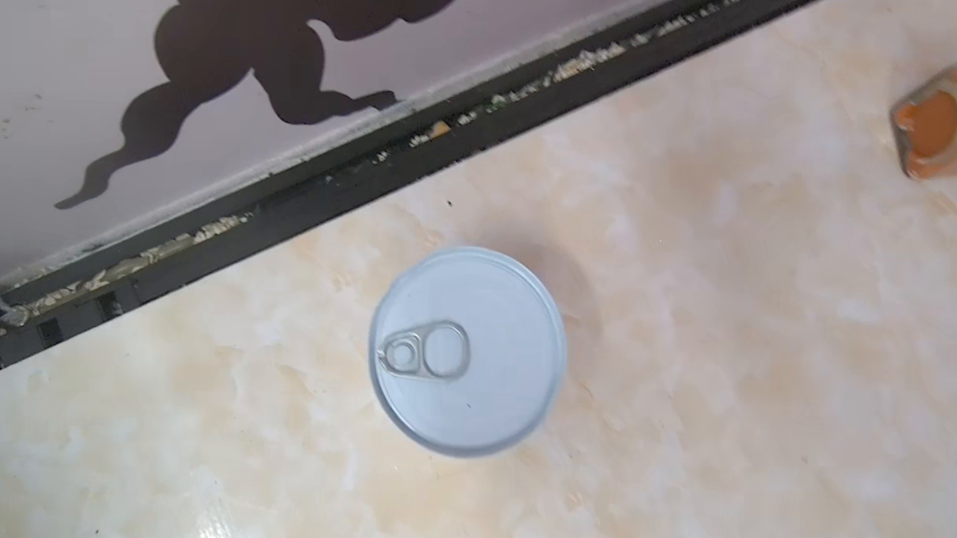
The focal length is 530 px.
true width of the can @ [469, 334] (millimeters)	74
